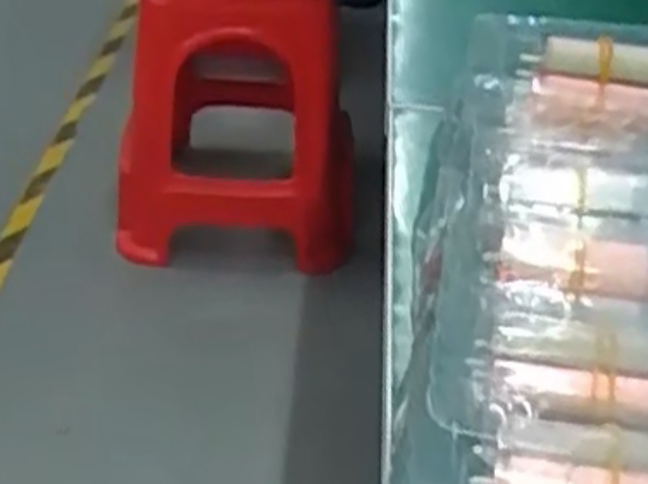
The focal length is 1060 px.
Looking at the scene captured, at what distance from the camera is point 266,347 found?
124.2 cm

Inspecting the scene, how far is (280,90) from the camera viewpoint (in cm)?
117.5

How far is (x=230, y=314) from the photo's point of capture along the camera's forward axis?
49.04 inches

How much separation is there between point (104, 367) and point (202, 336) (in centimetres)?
16.3

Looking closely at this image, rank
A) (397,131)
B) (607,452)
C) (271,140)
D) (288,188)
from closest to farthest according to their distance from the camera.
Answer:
(607,452), (397,131), (288,188), (271,140)

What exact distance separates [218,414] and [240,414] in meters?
0.031

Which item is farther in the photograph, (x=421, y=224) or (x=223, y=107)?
(x=223, y=107)

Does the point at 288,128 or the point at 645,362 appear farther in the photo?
the point at 288,128

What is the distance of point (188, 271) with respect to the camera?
48.68 inches

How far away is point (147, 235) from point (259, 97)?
0.664 ft

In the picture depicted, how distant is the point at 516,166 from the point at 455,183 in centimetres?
3.0

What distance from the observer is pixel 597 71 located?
16.99 inches

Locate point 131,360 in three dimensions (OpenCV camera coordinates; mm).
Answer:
(-242, 150, 1335)

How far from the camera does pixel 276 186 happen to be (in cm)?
116.0

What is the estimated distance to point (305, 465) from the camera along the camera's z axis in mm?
1121

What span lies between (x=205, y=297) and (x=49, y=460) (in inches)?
10.80

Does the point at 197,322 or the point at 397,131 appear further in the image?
the point at 197,322

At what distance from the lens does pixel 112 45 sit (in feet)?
4.147

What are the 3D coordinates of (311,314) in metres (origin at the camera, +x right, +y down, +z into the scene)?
(-0.015, 0.084, 1.233)

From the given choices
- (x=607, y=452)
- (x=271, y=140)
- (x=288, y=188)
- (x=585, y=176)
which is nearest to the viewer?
(x=607, y=452)

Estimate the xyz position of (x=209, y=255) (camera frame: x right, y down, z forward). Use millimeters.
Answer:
(-131, 16, 1212)

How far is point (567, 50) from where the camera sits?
17.02 inches

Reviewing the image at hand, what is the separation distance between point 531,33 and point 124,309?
3.043ft
